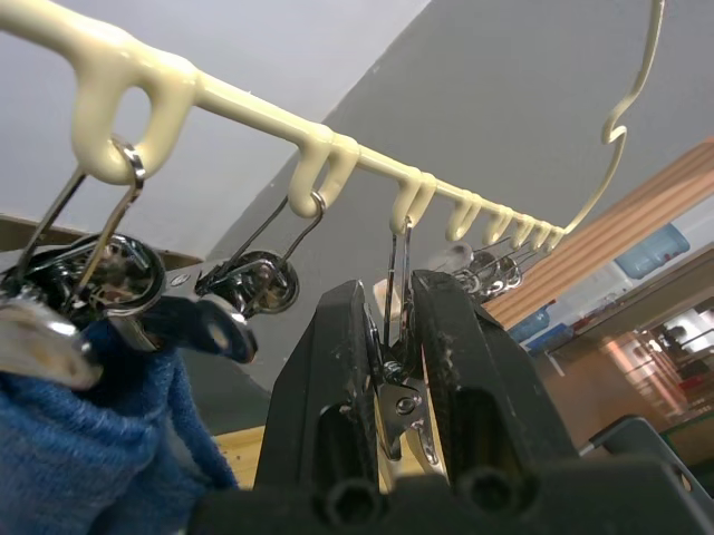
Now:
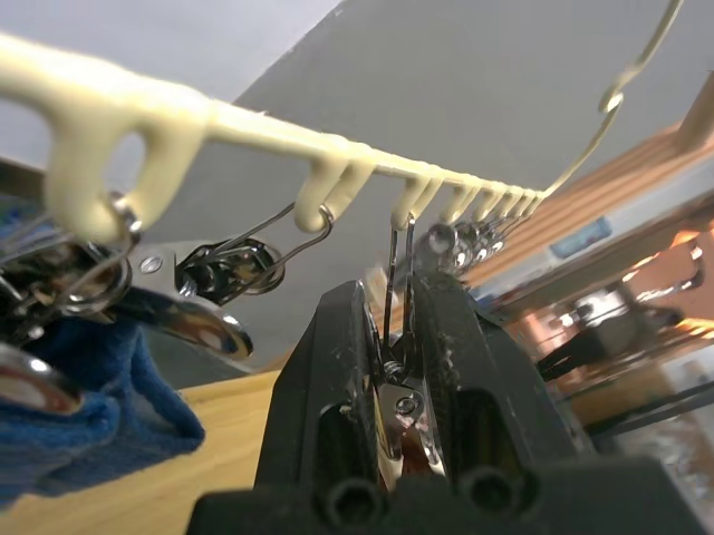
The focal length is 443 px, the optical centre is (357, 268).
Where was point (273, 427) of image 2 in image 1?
on the gripper
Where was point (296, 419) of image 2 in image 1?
on the gripper
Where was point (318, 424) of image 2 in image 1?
on the gripper
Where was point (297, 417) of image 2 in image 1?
on the gripper
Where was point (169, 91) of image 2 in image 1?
moved
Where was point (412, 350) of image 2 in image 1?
on the gripper
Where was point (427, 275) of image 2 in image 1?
on the gripper
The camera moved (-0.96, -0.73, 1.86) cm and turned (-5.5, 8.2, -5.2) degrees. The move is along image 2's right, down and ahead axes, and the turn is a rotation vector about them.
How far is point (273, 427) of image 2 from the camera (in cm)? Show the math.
Match in image 1: it moves with the camera, so can't triangulate
Depth by eye ≈ 6.5 cm
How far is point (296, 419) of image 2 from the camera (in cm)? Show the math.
Match in image 1: it moves with the camera, so can't triangulate
Depth by eye ≈ 6.5 cm
